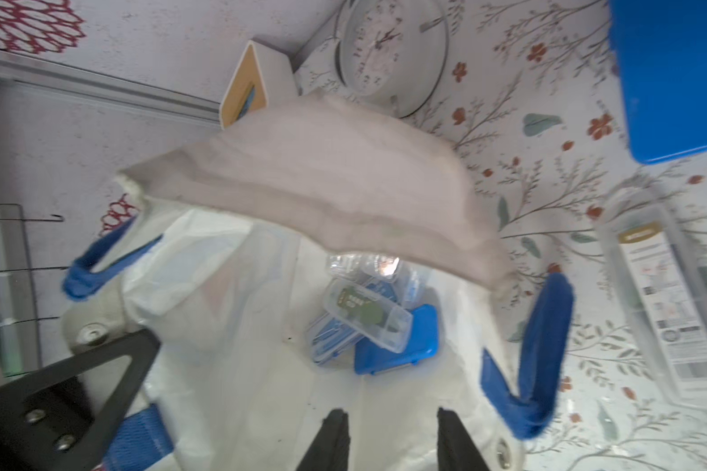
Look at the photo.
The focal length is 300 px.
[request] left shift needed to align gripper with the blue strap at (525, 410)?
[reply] no
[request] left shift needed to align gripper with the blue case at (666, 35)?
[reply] no
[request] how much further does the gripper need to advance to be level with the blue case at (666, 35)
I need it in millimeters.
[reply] The blue case at (666, 35): 176 millimeters.
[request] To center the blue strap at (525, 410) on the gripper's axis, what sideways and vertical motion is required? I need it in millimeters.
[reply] It's 63 millimeters to the right and 37 millimeters down in the gripper's frame.
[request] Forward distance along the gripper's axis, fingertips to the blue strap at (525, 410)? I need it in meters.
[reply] 0.037 meters more.
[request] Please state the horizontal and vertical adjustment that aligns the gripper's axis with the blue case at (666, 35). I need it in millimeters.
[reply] In the tool frame, pointing the fingers straight at the blue case at (666, 35) calls for a shift of 177 millimeters to the right and 123 millimeters up.
